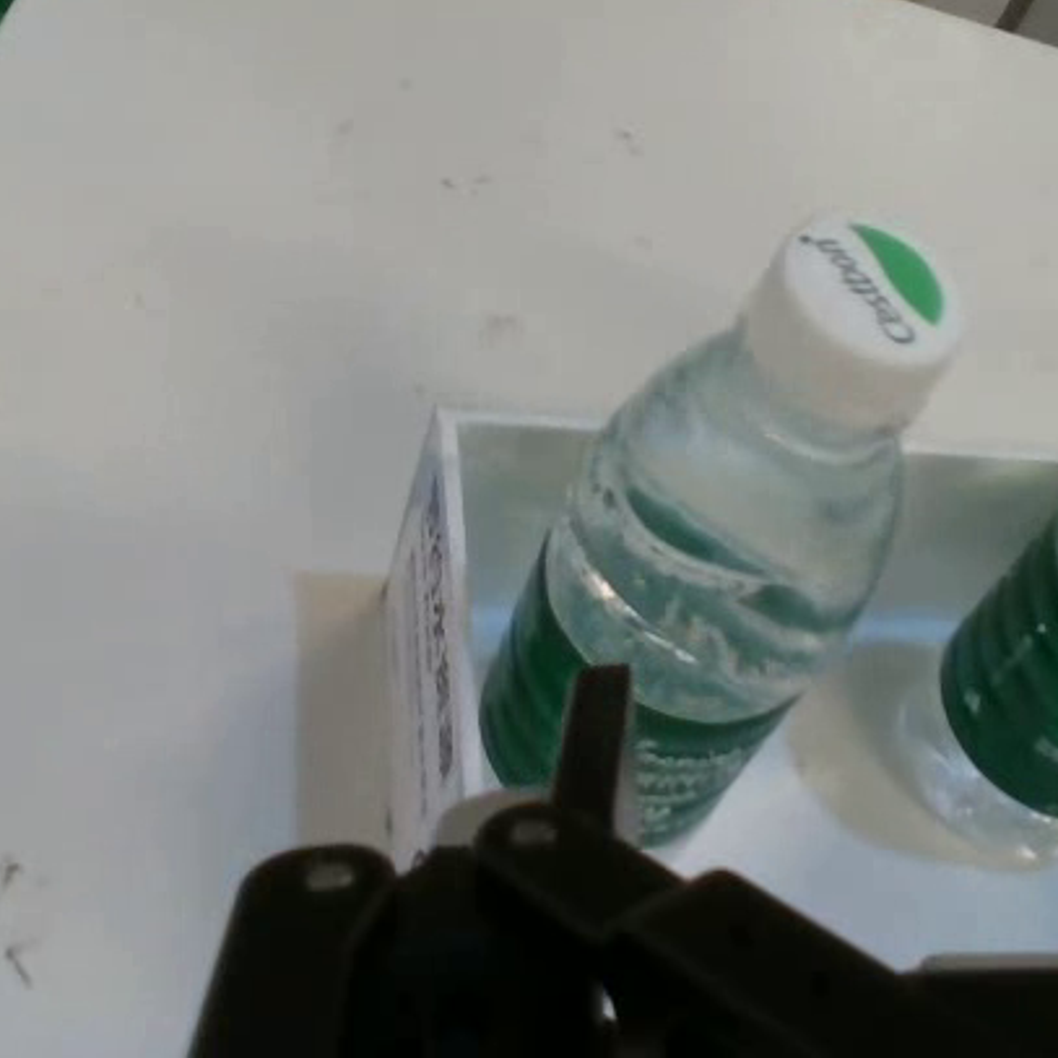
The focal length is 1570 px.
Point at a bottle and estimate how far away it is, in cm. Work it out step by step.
Location: (718, 544)
Edge pixels: (591, 453), (868, 591)
Apparent size = √((868 - 591)² + (591 - 453)²) = 309 px
Actual size ≈ 5.5 cm
Distance from the camera = focal length · actual size / apparent size = 1570 · 5.5 / 309 = 27.9 cm
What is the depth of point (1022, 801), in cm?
37.7
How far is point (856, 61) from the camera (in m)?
0.600
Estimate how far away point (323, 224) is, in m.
0.474
